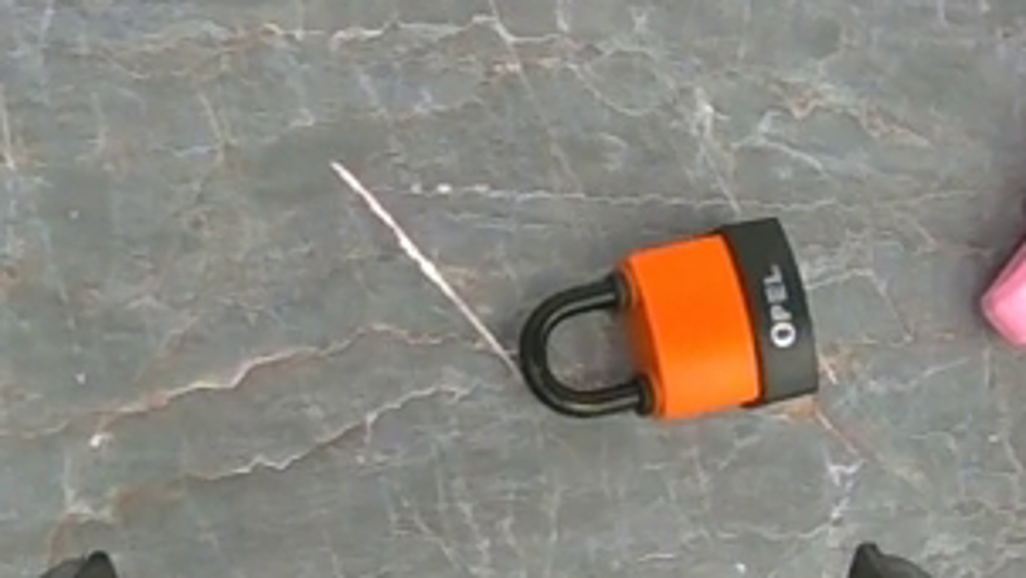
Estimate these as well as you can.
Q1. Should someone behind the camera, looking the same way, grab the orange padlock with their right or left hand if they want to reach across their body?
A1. left

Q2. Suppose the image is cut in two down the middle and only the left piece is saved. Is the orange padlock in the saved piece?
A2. no

